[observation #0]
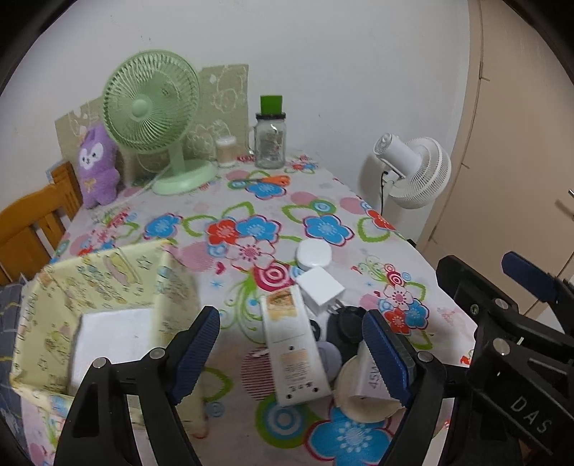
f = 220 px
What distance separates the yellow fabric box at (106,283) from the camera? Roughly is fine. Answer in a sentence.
The yellow fabric box at (106,283) lies at roughly 175 mm from the camera.
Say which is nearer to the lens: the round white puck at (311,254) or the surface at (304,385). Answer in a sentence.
Measured from the camera, the closer of the round white puck at (311,254) and the surface at (304,385) is the surface at (304,385).
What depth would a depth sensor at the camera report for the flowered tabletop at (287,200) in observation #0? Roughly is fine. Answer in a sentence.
The image puts the flowered tabletop at (287,200) in observation #0 at a depth of 411 mm.
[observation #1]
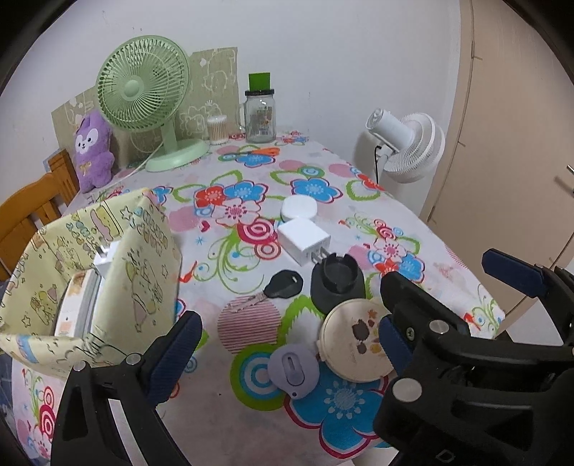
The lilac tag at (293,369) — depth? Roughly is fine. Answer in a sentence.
Relative to the camera, the lilac tag at (293,369) sits at a depth of 147 mm.
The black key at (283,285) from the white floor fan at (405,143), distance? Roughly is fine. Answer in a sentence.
Going straight from the black key at (283,285) to the white floor fan at (405,143) covers 676 mm.
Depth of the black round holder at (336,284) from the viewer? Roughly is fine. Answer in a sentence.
The black round holder at (336,284) is at a depth of 198 mm.
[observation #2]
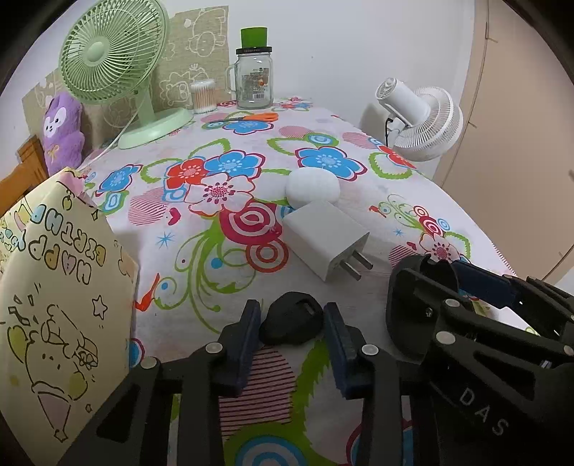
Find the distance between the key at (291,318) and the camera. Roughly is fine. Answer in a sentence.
The key at (291,318) has a depth from the camera of 118 mm.
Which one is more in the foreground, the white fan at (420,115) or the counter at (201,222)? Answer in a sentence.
Weighing the white fan at (420,115) against the counter at (201,222) for camera distance, the nearer is the counter.
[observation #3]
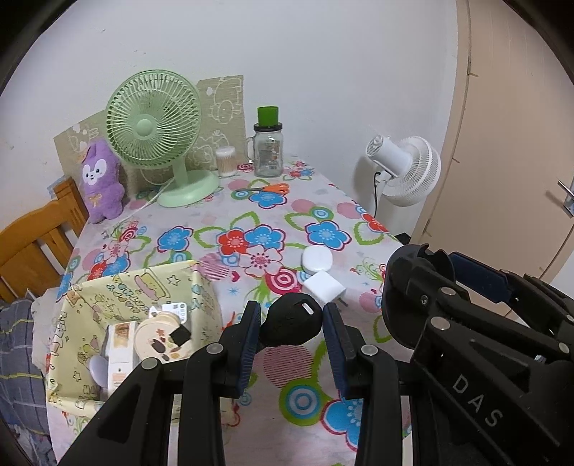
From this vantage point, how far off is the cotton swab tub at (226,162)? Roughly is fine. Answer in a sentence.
The distance from the camera to the cotton swab tub at (226,162) is 544 mm.
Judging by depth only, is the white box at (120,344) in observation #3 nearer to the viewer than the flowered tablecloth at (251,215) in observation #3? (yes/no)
Yes.
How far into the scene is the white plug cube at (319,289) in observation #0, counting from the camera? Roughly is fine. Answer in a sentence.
Seen from the camera, the white plug cube at (319,289) in observation #0 lies at a depth of 235 mm.
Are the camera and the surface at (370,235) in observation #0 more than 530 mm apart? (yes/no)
No.
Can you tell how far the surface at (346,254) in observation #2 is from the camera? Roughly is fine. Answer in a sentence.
Measured from the camera, the surface at (346,254) in observation #2 is 134 mm away.
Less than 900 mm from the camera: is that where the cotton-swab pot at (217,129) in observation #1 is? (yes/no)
Yes.
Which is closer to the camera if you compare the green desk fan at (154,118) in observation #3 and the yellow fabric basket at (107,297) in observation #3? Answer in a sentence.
Measured from the camera, the closer of the green desk fan at (154,118) in observation #3 and the yellow fabric basket at (107,297) in observation #3 is the yellow fabric basket.
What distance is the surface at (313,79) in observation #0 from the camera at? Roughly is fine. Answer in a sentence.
The z-distance from the camera to the surface at (313,79) in observation #0 is 510 mm.
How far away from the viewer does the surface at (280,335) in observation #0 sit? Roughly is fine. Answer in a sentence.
By my estimate, the surface at (280,335) in observation #0 is 193 mm from the camera.
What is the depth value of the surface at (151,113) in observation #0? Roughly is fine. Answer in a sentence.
The camera's distance to the surface at (151,113) in observation #0 comes out to 273 mm.
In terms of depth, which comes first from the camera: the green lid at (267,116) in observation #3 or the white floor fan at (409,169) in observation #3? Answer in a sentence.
Comparing how far the green lid at (267,116) in observation #3 and the white floor fan at (409,169) in observation #3 are from the camera, the nearer is the green lid.
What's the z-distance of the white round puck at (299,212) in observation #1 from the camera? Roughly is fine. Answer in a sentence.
The white round puck at (299,212) in observation #1 sits 269 mm from the camera.
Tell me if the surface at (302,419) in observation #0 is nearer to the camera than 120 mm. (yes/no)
No.
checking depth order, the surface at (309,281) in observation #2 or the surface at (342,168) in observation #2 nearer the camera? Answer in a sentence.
Between the surface at (342,168) in observation #2 and the surface at (309,281) in observation #2, the nearer to the camera turns out to be the surface at (309,281) in observation #2.
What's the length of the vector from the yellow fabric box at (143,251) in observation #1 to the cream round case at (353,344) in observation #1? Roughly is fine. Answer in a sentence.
In the real scene, the yellow fabric box at (143,251) in observation #1 and the cream round case at (353,344) in observation #1 are separated by 176 mm, point to point.
